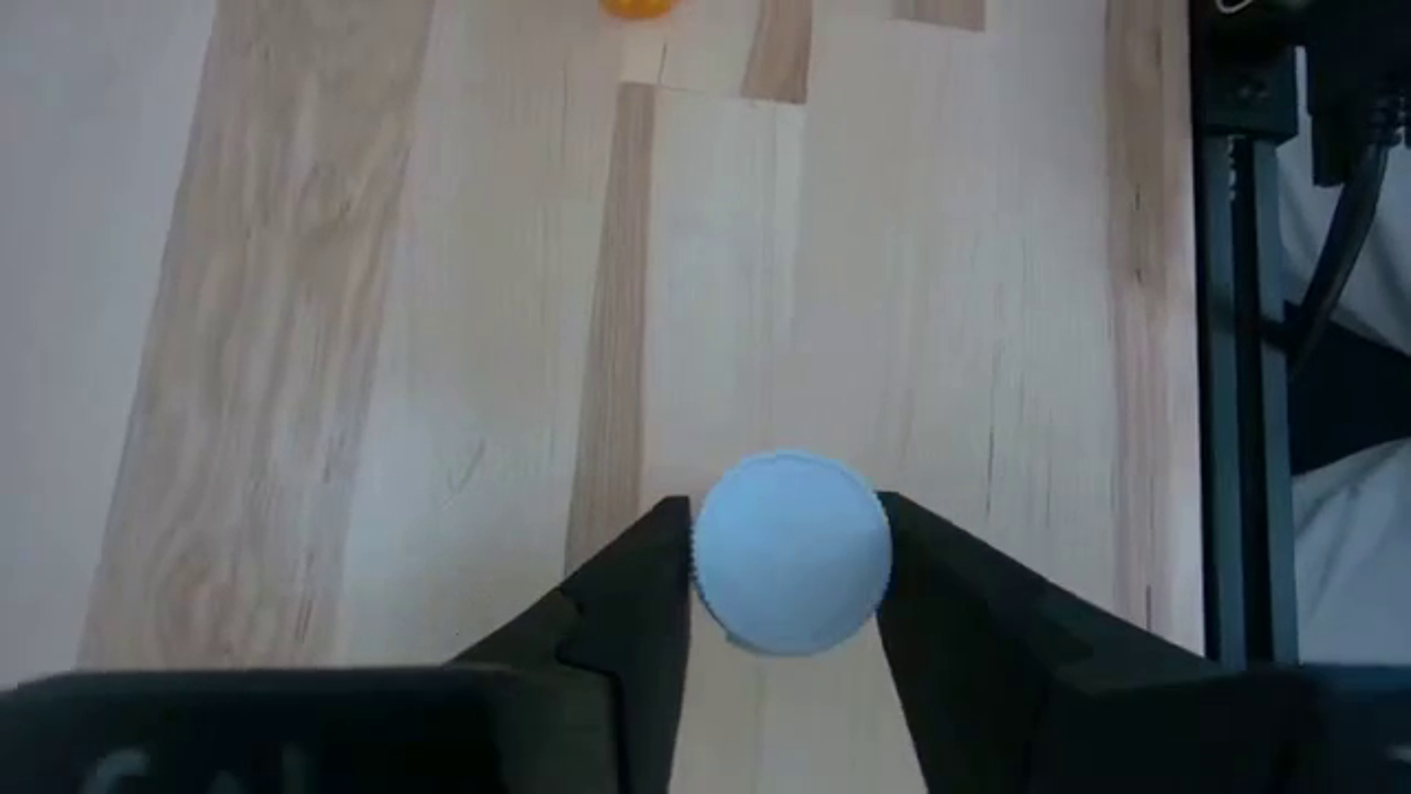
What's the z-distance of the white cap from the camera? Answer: I'd say 9.1 centimetres.
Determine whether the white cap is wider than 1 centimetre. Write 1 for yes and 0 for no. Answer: 1
